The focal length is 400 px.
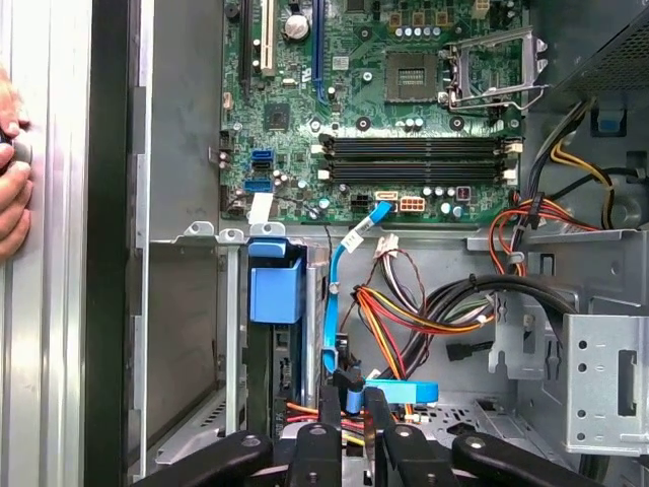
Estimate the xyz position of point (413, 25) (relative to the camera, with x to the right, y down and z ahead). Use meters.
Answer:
(0.070, -0.177, 0.316)

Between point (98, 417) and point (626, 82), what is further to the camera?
point (626, 82)

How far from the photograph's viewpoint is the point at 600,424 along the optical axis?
0.563ft

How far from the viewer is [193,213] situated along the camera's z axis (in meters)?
0.291

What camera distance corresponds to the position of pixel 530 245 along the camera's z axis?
285mm

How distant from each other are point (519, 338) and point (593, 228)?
0.291ft

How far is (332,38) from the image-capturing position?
12.98 inches

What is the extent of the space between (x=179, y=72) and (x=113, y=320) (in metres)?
0.172

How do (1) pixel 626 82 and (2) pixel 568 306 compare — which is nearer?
(2) pixel 568 306

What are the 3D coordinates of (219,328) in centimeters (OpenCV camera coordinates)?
(-9.2, 6.9, 34.9)

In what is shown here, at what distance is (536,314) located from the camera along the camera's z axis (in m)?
0.272

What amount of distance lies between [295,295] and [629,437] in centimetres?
15.7

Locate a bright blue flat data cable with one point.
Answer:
(333,305)

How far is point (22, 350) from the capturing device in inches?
14.78

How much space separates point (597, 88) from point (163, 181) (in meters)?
0.300

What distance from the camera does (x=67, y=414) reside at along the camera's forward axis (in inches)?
14.64

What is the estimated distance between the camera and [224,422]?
0.814ft

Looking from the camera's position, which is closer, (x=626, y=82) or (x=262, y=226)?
(x=262, y=226)
